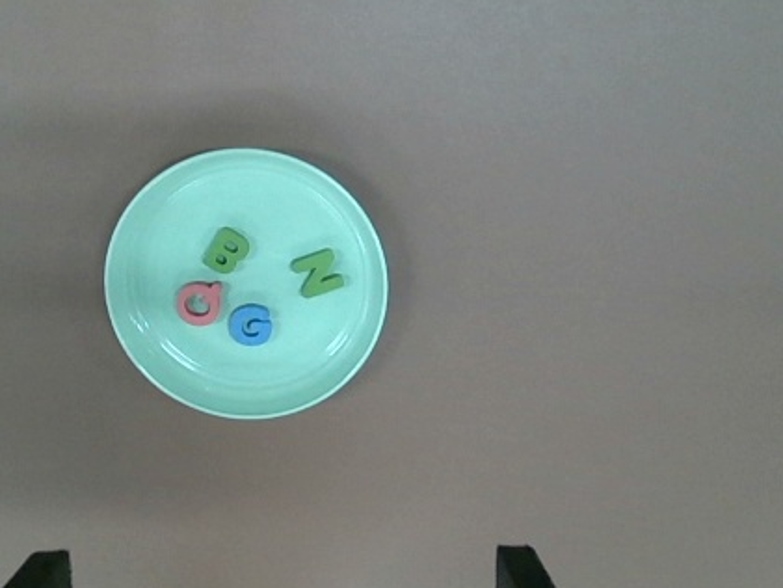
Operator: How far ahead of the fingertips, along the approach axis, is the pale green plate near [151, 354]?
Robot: Approximately 366mm
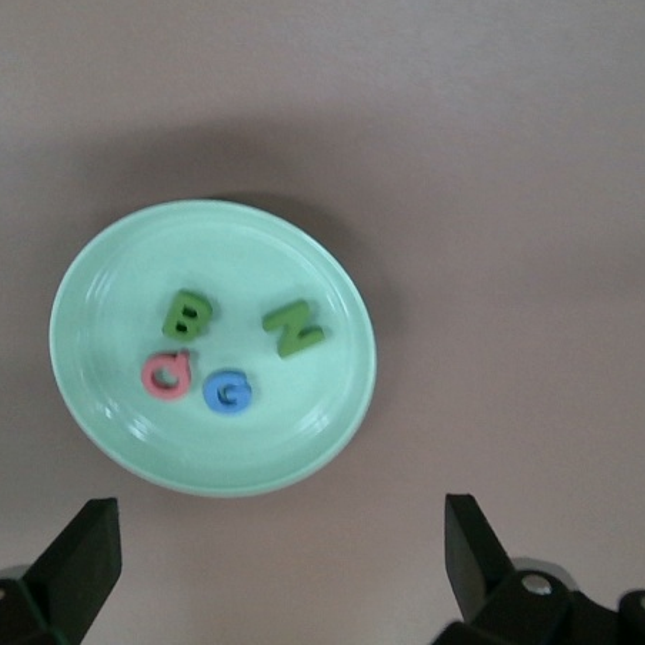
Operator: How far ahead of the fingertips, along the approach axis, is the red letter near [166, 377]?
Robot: Approximately 201mm
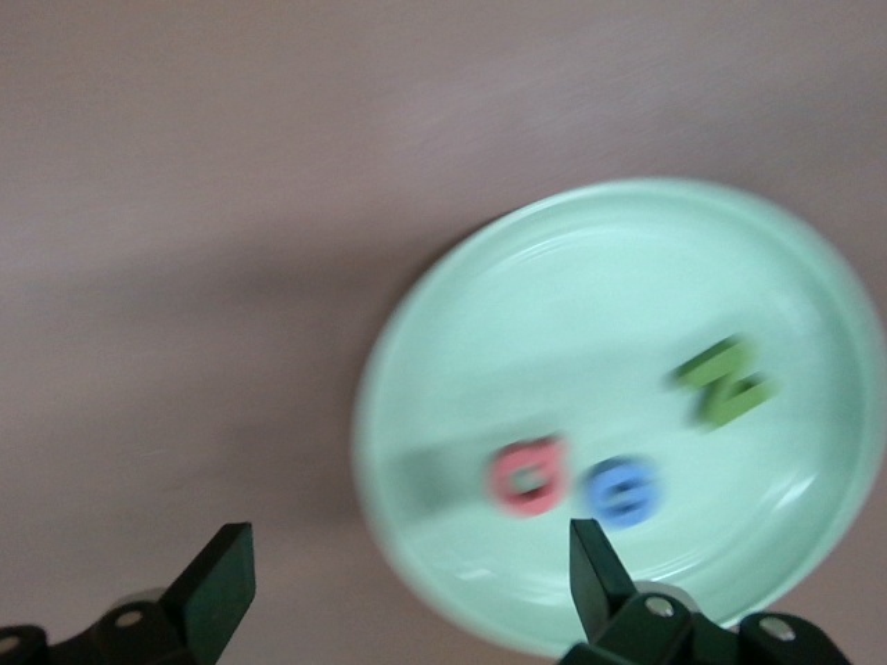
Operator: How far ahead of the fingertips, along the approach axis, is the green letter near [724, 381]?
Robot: Approximately 54mm
